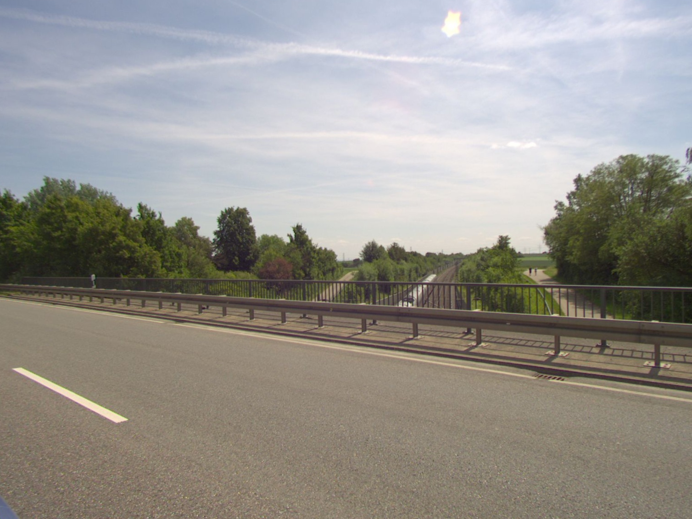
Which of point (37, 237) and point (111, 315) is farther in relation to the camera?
point (37, 237)

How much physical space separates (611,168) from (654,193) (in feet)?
23.8

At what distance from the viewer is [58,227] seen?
109 feet

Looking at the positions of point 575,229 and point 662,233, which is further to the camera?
point 575,229

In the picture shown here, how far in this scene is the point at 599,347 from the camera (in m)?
7.63

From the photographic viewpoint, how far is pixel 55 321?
13691 millimetres

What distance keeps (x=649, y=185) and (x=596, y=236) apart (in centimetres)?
802

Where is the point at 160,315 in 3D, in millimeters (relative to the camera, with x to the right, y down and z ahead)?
(-5993, 1747, 14744)

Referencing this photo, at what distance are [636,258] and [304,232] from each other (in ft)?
172

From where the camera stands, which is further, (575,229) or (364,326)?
(575,229)

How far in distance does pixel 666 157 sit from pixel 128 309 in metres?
56.9

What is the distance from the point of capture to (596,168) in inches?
2405

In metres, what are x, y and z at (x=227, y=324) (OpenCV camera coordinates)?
(-3.13, 1.66, 12.06)

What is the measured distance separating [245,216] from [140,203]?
41312 mm

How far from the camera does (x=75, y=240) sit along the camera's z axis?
1170 inches

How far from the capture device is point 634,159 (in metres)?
57.5

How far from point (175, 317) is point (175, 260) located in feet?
73.0

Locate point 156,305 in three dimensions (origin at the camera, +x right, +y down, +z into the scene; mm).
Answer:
(-7458, 1759, 17966)

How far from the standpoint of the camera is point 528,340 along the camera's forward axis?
8428mm

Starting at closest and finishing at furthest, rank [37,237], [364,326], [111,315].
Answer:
[364,326]
[111,315]
[37,237]

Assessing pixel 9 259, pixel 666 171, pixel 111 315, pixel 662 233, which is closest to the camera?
pixel 111 315

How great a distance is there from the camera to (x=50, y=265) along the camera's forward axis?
39411 millimetres

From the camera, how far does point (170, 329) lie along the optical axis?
38.2 ft
